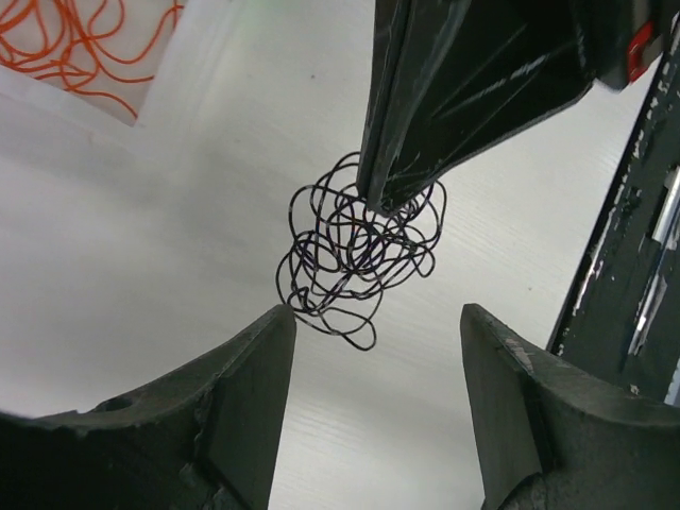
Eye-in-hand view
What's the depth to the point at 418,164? About 151 millimetres
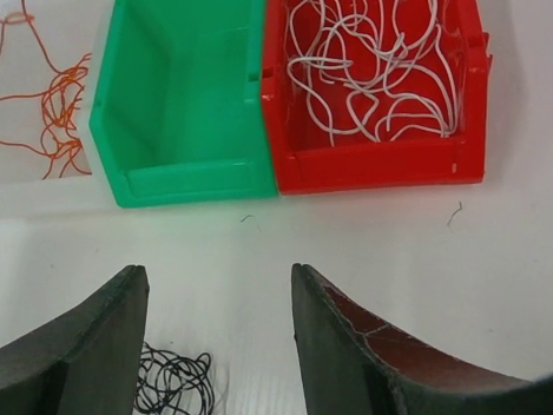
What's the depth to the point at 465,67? About 282 millimetres
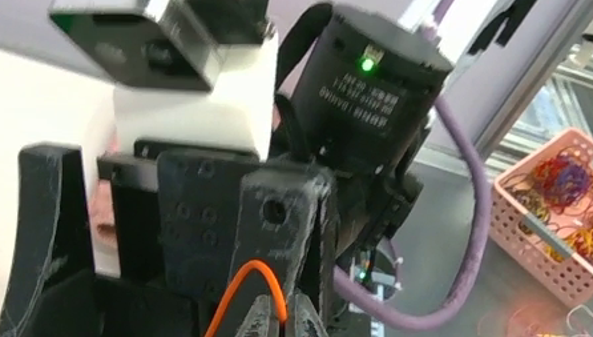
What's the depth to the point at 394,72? About 223 millimetres
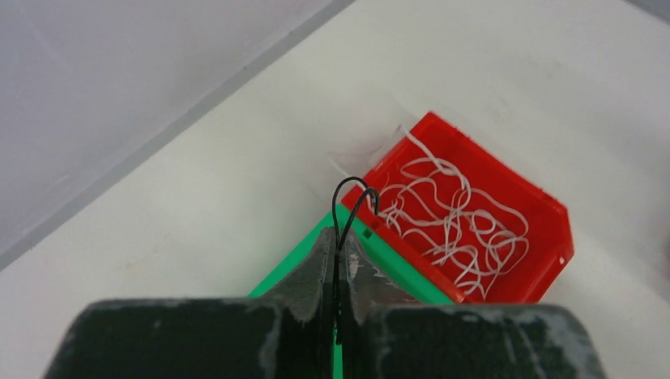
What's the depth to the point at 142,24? About 319 millimetres
